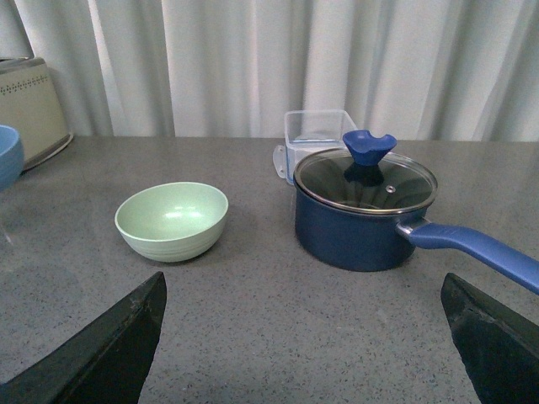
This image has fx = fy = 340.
Which side of the jaws is the green bowl @ (171,222) on in the picture, left or right? Format: JSON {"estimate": "left"}
is the blue bowl @ (12,153) on the right of the claw? Format: JSON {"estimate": false}
To get to the green bowl @ (171,222) in this view, which way must the pot @ (343,226) slide, left or right? Format: JSON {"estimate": "left"}
Is a 18 centimeters forward movement of the gripper going to overshoot the green bowl @ (171,222) with the fingertips? Format: JSON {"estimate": false}
Which way in the image, up or down, should the robot move the blue bowl @ (12,153) to put it at the green bowl @ (171,222)? Format: JSON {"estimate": "down"}
